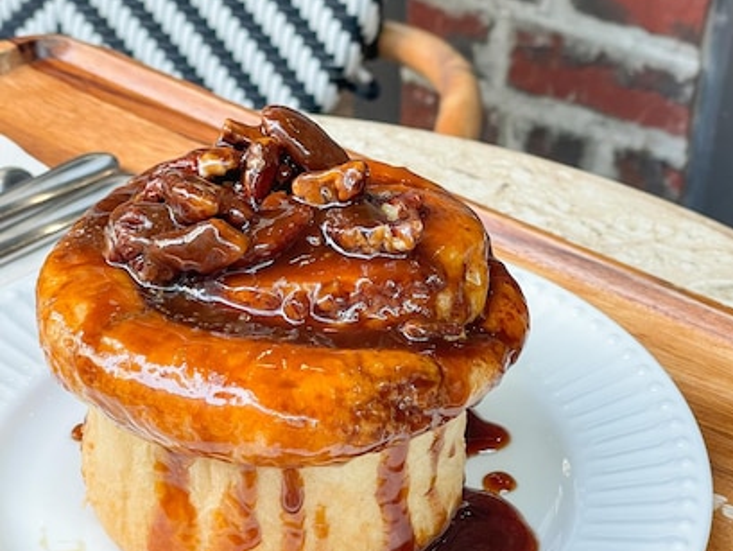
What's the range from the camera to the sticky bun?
The image puts the sticky bun at a depth of 0.424 metres.
